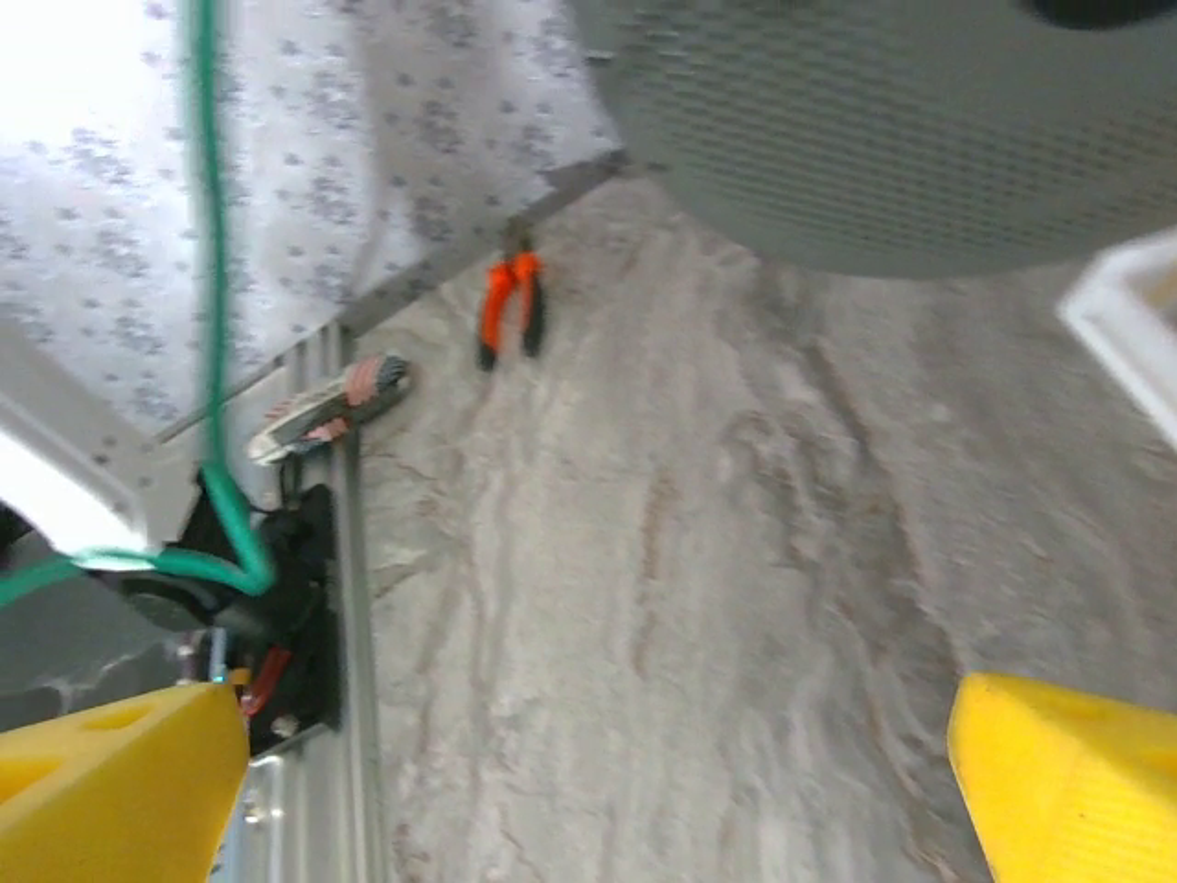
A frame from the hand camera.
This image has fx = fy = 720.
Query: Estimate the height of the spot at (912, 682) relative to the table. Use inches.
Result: 0.0 in
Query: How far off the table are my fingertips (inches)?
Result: 10.1 in
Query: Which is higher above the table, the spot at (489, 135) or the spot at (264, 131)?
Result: The spot at (264, 131)
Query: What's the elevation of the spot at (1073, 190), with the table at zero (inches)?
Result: 8.1 in
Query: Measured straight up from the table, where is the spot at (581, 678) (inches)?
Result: 0.0 in
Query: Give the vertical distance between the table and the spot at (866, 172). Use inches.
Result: 9.2 in
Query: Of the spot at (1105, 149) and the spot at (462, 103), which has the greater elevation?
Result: The spot at (1105, 149)
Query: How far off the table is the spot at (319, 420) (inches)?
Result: 1.0 in
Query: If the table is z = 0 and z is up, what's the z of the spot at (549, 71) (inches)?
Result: 3.2 in
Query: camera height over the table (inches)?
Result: 13.5 in
